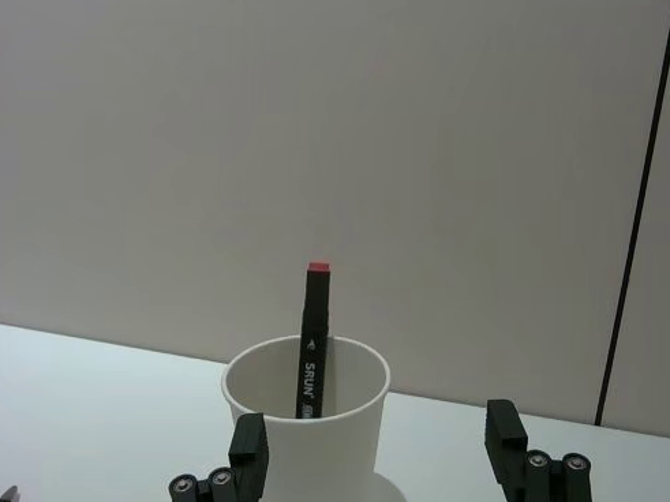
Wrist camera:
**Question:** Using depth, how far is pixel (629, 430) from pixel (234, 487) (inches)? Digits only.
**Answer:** 14.8

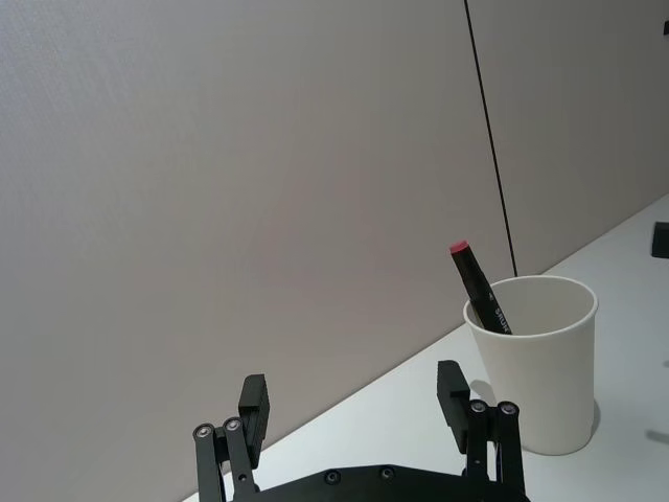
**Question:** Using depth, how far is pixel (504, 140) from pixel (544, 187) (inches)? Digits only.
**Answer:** 3.9

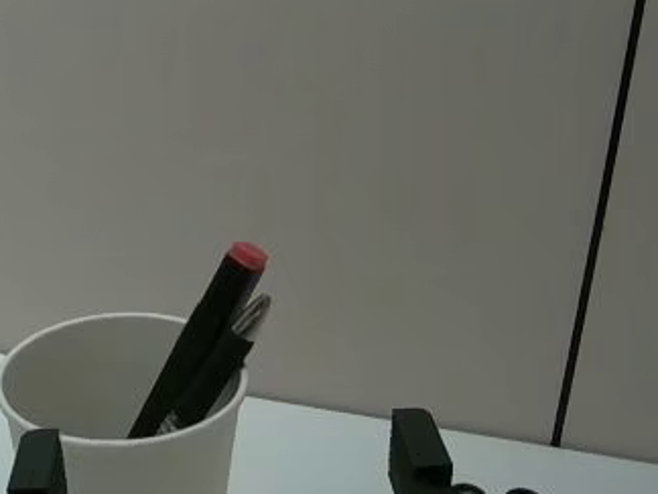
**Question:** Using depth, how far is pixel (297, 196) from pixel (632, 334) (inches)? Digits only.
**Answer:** 7.1

